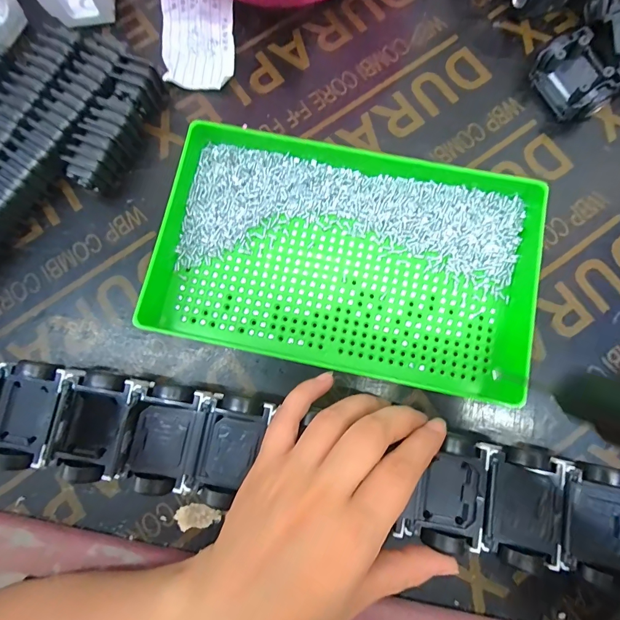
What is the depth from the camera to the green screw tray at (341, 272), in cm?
24.7
